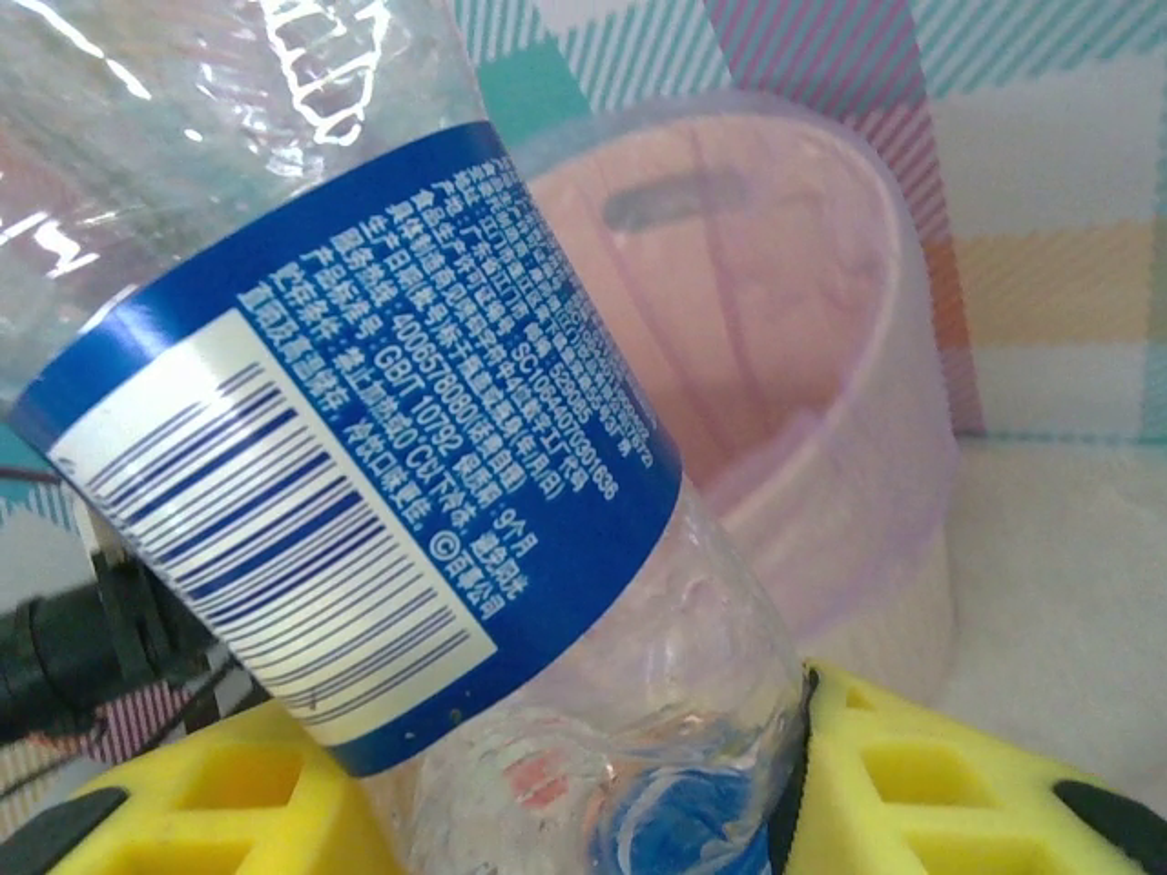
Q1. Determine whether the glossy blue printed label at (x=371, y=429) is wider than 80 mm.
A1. No.

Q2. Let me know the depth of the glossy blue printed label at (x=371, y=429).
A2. 56 mm.

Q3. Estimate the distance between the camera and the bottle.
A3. 55 mm.

